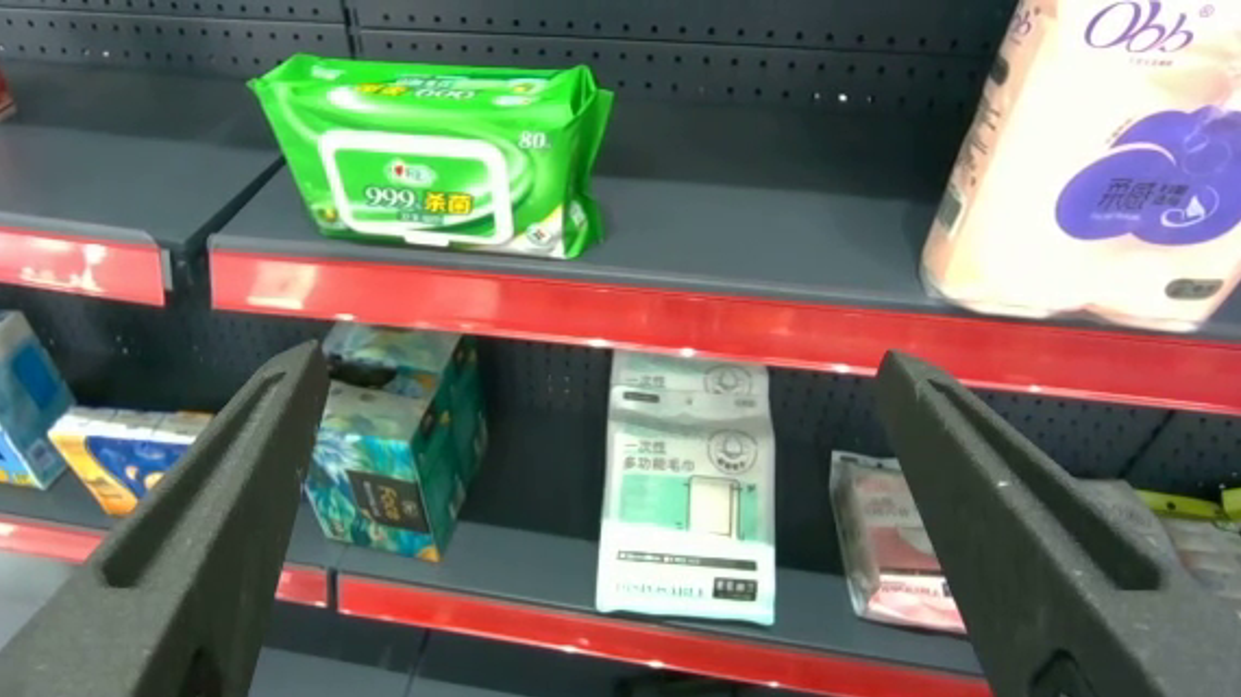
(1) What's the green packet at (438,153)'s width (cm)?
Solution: 10.2 centimeters wide.
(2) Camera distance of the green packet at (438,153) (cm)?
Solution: It's 39.3 centimeters away.
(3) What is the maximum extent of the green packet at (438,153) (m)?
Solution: Approximately 0.177 meters.
